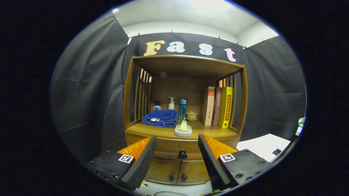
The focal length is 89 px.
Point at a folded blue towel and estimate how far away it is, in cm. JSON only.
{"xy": [160, 118], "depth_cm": 48.4}
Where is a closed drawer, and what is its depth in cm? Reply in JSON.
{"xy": [174, 148], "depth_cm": 33.8}
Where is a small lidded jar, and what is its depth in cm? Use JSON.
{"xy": [191, 115], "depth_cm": 62.6}
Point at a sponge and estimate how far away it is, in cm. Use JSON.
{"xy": [182, 130], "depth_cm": 36.4}
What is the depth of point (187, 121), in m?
0.632
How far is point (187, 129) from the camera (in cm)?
37.3
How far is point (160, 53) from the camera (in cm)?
114.3
